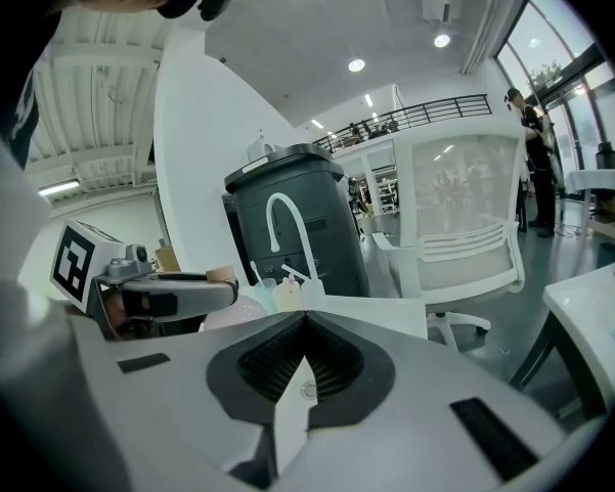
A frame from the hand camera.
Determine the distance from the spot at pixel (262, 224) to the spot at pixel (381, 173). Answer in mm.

5575 mm

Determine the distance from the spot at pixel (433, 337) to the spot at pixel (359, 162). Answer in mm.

5584 mm

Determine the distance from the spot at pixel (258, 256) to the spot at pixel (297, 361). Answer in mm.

689 mm

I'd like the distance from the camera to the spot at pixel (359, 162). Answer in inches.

189.8 in

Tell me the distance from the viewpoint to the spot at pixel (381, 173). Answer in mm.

4814 mm

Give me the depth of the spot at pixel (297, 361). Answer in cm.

9.9 cm

